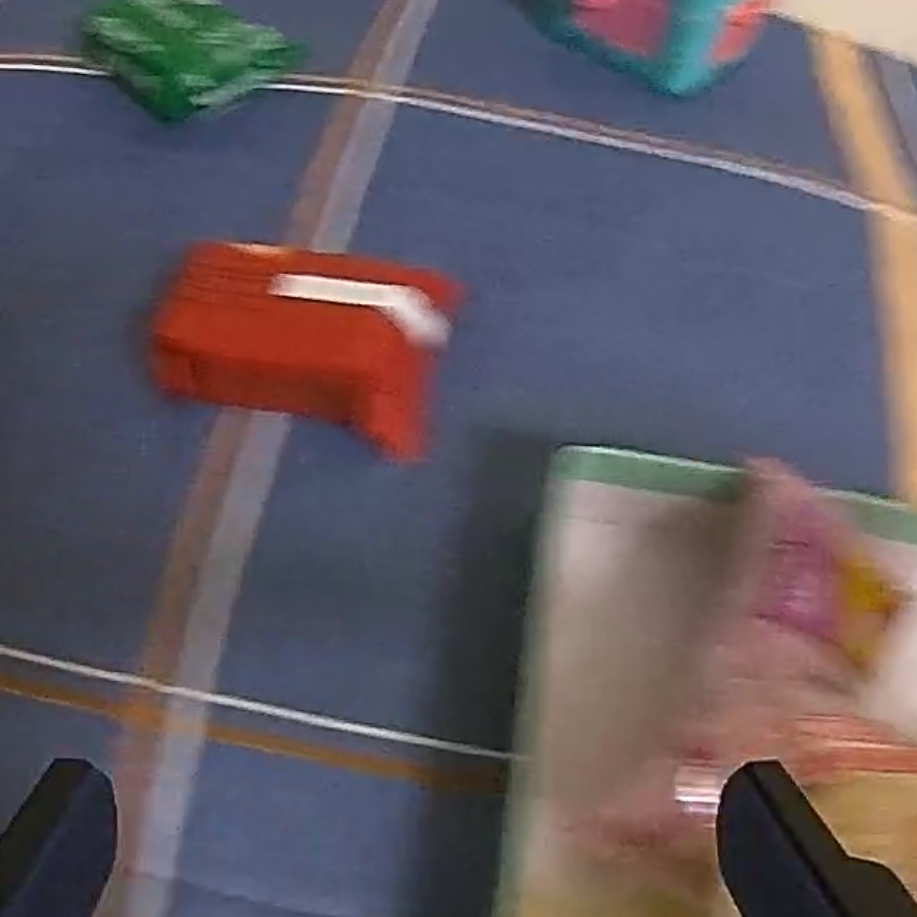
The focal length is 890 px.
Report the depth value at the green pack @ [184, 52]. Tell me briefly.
Approximately 277 mm.

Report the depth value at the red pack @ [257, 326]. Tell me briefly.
Approximately 228 mm.

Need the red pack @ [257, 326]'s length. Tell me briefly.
close to 77 mm

